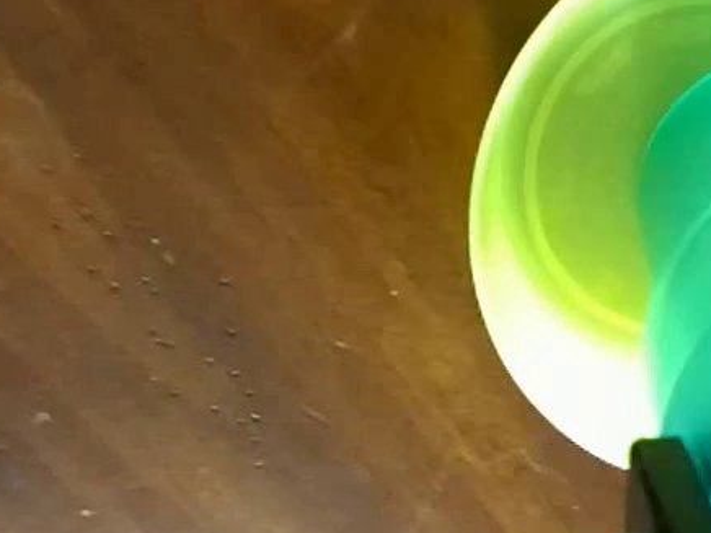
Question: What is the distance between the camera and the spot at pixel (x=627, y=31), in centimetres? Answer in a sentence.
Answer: The spot at pixel (x=627, y=31) has a depth from the camera of 25.5 centimetres.

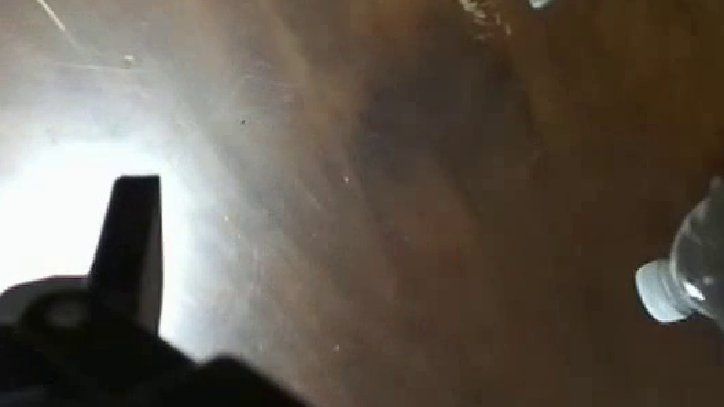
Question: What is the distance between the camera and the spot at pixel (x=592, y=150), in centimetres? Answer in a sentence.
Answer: The spot at pixel (x=592, y=150) has a depth from the camera of 48.6 centimetres.

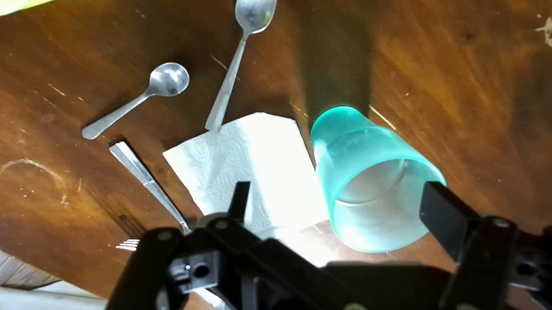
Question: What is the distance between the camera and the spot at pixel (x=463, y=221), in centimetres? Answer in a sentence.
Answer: The spot at pixel (x=463, y=221) has a depth from the camera of 12.6 centimetres.

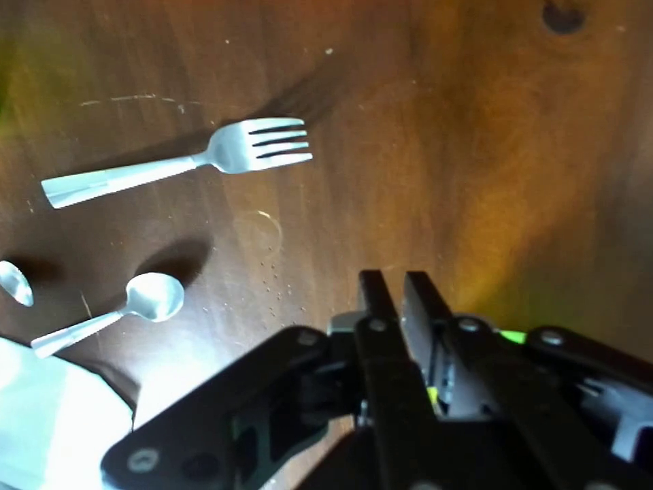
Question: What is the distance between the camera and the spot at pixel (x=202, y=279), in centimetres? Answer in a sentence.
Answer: The spot at pixel (x=202, y=279) has a depth from the camera of 32.2 centimetres.

